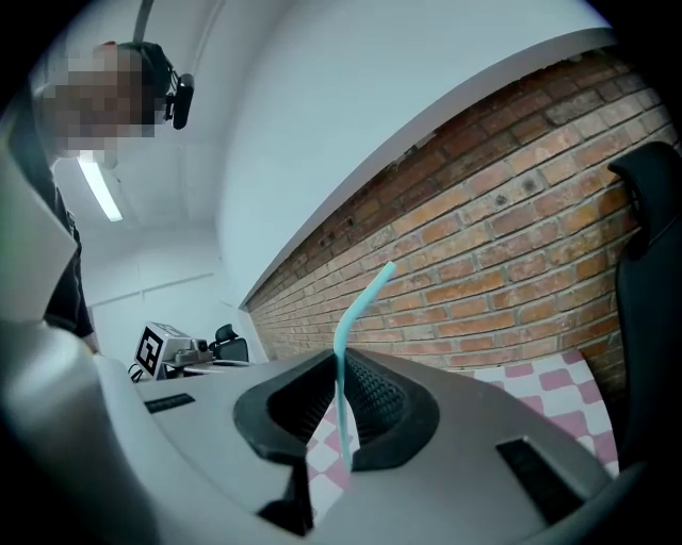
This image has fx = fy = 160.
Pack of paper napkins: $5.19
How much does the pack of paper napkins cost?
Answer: $5.19
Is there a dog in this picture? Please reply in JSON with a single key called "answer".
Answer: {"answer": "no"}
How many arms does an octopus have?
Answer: Eight
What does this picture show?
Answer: A gripper with black fingers holds a thin light blue tube above a pink and white checked surface, with a brick wall behind it and a person at the left.
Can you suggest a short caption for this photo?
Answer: Gripper holding a light blue straw
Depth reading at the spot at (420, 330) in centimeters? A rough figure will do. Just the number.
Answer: 49
